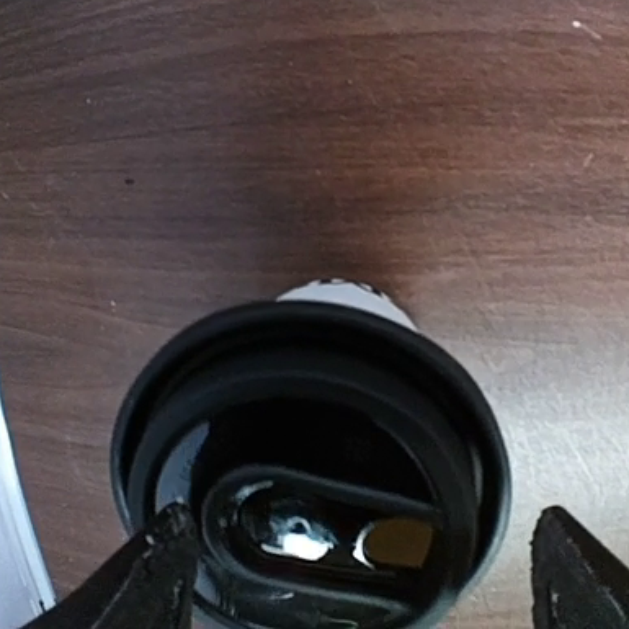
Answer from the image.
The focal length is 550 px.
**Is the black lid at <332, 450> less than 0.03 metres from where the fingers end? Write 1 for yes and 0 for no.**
1

